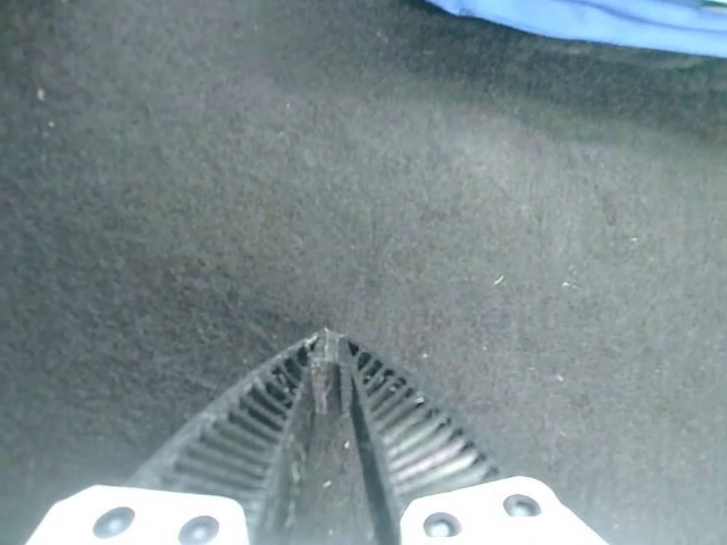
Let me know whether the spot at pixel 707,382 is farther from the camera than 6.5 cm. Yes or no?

Yes.

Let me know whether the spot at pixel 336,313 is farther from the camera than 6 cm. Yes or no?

Yes.

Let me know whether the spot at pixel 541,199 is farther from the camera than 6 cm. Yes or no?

Yes.

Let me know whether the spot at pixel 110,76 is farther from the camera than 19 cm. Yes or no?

No.

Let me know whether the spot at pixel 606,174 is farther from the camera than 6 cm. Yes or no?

Yes.

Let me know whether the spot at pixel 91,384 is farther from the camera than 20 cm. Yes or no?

No.

